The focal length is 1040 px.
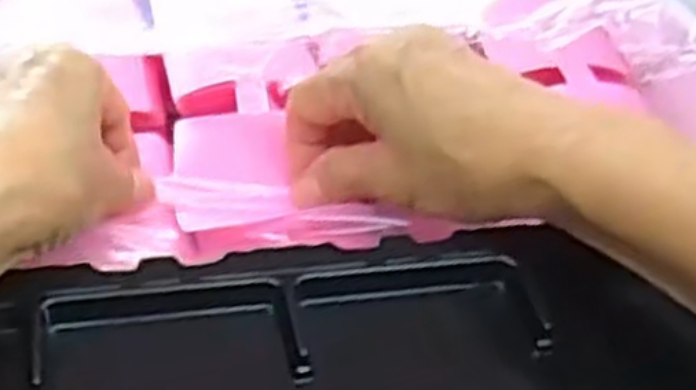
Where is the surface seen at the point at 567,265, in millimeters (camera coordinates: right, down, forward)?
(81, 26, 391)

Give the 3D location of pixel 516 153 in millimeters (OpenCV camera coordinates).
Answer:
(55, -14, 348)

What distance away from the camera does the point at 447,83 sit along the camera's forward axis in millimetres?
369

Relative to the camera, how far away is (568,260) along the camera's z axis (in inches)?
15.39

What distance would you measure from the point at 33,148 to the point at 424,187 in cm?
13.9

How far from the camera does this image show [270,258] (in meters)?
0.352

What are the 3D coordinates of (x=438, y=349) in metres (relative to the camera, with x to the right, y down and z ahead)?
(0.034, 0.059, 0.405)

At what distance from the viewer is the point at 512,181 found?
351mm

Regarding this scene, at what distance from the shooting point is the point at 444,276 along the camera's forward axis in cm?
36.6

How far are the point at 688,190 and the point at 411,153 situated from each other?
0.324 ft

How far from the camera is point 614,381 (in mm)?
386

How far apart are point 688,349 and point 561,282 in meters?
0.049

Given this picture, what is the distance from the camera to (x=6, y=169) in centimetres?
30.3

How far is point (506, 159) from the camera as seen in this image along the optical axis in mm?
349

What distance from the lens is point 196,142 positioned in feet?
1.467
